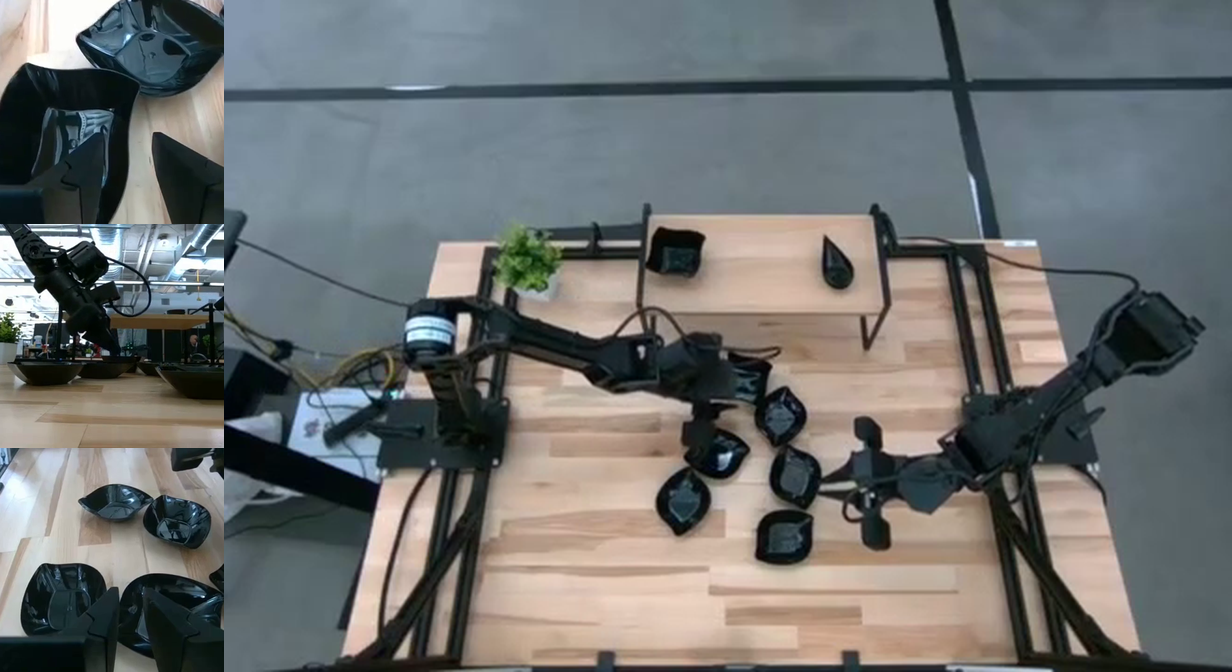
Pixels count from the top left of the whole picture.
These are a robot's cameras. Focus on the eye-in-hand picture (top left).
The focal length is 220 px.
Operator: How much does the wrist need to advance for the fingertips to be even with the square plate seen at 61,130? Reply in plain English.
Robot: The forward offset of the square plate seen at 61,130 from the gripper's fingertips along the gripper's pointing direction is 5.0 centimetres.
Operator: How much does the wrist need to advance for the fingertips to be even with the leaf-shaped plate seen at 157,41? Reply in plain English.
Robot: The forward offset of the leaf-shaped plate seen at 157,41 from the gripper's fingertips along the gripper's pointing direction is 8.1 centimetres.
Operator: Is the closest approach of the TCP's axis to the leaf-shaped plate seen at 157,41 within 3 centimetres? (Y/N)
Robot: N
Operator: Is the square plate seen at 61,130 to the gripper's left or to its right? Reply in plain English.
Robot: The square plate seen at 61,130 lies to the gripper's left.
